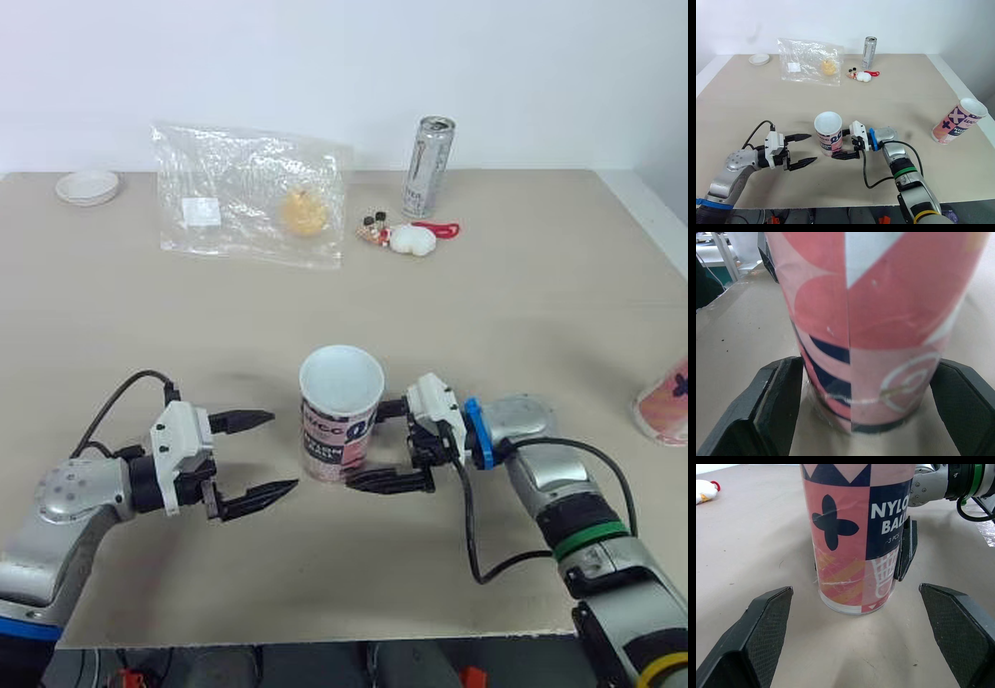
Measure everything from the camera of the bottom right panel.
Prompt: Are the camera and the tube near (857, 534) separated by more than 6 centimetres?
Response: yes

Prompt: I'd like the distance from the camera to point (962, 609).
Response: Looks like 6.8 centimetres.

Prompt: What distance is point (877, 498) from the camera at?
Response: Looks like 8.6 centimetres.

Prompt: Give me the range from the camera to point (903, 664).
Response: It's about 11.1 centimetres away.

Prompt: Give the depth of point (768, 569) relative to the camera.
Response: 18.5 centimetres.

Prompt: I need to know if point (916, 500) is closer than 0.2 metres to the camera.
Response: no

